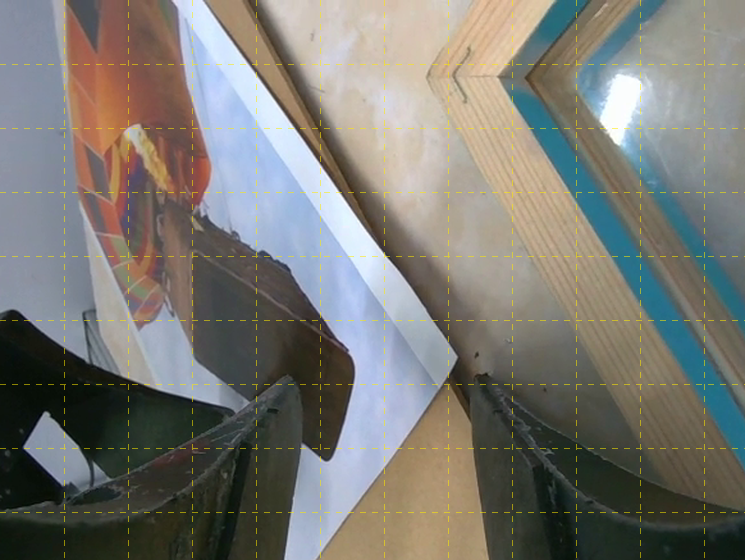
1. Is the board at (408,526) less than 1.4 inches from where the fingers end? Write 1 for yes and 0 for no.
0
